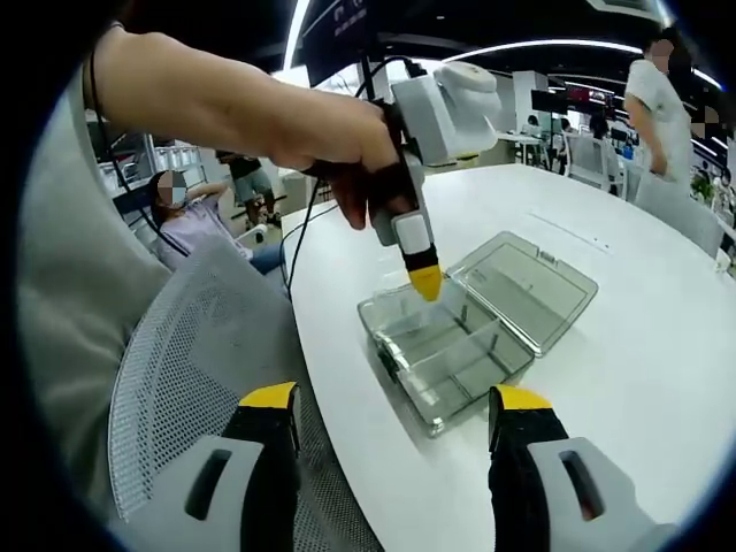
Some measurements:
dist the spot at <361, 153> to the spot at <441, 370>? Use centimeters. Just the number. 19.8
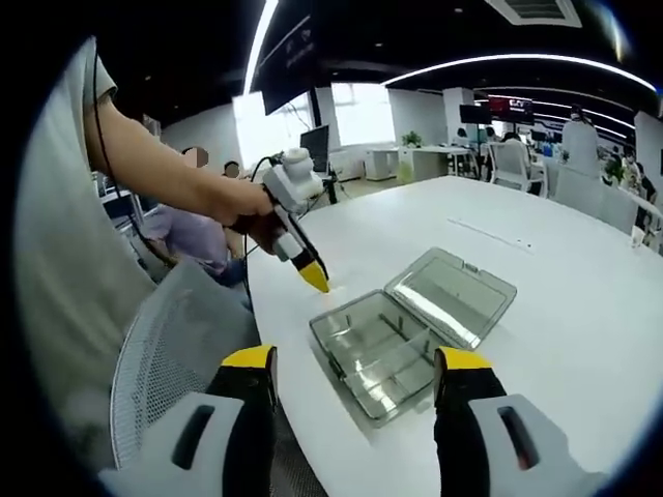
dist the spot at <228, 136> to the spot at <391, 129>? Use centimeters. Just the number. 366.2
